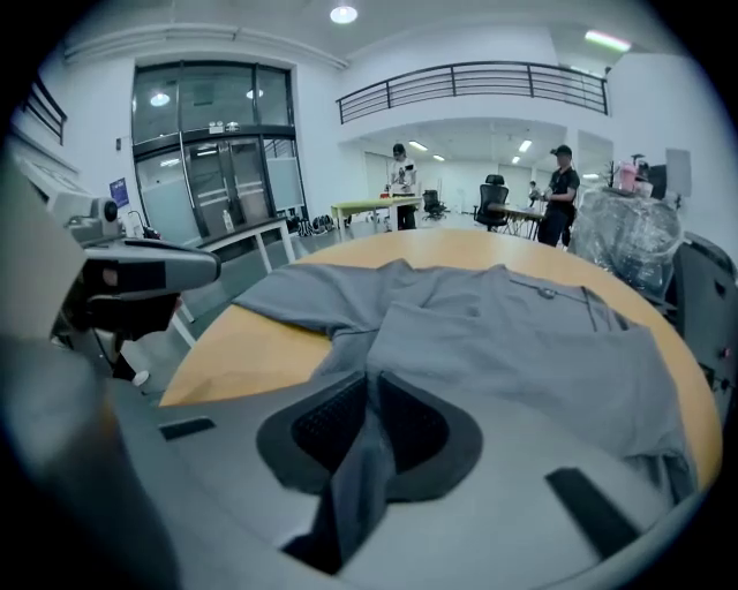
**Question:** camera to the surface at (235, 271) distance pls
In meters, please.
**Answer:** I'd estimate 2.51 m.

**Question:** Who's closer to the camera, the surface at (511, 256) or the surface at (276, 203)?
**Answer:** The surface at (511, 256), by the look of it.

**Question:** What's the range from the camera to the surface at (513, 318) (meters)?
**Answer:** Looks like 0.19 m.

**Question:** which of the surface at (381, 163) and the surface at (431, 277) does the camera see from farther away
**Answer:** The surface at (381, 163) is deeper.

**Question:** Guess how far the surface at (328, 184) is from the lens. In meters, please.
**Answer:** Roughly 4.26 m from the viewpoint.

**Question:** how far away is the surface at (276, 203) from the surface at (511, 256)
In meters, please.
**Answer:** Roughly 4.69 m in a straight line.

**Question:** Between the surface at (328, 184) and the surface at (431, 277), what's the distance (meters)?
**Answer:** They're about 5.02 m apart.

